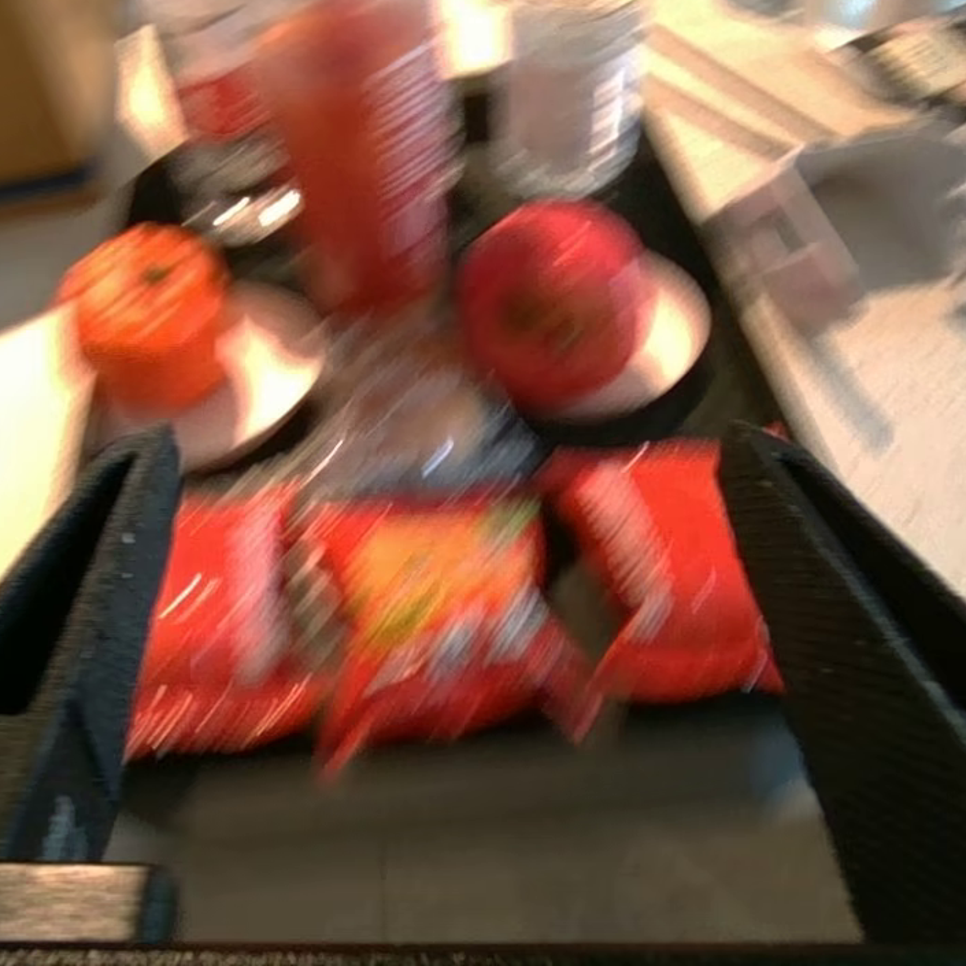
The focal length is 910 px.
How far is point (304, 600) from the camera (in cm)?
31.4
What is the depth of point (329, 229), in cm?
36.7
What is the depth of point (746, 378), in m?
0.388
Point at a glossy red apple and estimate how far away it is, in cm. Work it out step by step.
Pixel: (550, 278)
Opposite edges: (535, 203), (573, 401)
Span in the image = √((573 - 535)² + (401 - 203)²) = 202 px
Actual span ≈ 7.8 cm
Distance from the camera = focal length × actual span / span in the image = 910 × 7.8 / 202 = 35.1 cm
